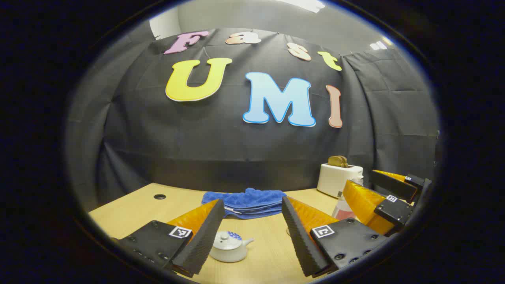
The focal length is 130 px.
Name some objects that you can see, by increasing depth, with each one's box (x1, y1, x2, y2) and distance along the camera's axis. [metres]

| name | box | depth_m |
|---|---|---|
| blue towel | [202, 188, 286, 219] | 0.421 |
| white toaster | [317, 163, 363, 198] | 0.470 |
| yellow letter U | [166, 58, 232, 101] | 0.496 |
| blue letter M | [243, 72, 316, 127] | 0.592 |

